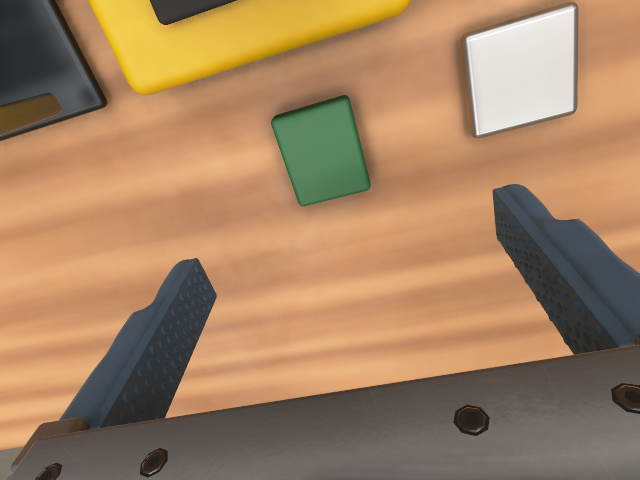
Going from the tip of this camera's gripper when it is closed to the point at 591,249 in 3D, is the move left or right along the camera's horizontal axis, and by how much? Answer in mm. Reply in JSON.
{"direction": "right", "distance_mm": 58}

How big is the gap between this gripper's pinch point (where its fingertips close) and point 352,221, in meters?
0.111

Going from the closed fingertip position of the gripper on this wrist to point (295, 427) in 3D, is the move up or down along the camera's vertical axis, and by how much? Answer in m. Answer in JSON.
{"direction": "down", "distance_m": 0.027}

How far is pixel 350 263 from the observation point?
27.9 centimetres

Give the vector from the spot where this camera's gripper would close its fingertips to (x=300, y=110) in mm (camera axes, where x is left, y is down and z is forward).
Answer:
(19, -73, 66)

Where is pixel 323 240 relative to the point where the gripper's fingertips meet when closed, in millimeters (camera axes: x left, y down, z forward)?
(6, -2, 117)

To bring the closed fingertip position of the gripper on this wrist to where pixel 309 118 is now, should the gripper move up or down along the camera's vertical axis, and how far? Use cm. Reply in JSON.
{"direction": "up", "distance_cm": 6.8}

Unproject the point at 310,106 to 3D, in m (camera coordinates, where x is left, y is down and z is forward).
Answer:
(0.005, -0.073, 0.221)

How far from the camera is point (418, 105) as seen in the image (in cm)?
22.6

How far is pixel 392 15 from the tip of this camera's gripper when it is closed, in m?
0.107

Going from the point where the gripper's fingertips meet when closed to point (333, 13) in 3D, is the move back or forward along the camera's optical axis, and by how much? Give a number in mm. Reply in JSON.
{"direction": "forward", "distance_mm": 22}

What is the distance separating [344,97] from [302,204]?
0.066 metres

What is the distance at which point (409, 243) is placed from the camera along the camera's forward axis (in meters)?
0.269

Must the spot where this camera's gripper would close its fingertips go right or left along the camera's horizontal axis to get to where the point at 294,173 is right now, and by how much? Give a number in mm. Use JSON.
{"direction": "left", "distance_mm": 23}

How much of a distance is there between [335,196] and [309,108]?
5.2 centimetres

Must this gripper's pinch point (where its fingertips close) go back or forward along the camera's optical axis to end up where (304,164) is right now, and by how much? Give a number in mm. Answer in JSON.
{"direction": "forward", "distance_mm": 79}

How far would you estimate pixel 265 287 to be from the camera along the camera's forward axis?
293mm

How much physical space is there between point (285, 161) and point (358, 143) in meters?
0.043

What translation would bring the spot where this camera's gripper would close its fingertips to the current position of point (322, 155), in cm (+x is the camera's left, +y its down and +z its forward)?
(0.7, -5.0, 7.5)

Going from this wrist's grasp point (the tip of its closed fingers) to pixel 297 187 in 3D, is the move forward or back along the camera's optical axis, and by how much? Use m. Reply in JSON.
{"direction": "forward", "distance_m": 0.086}
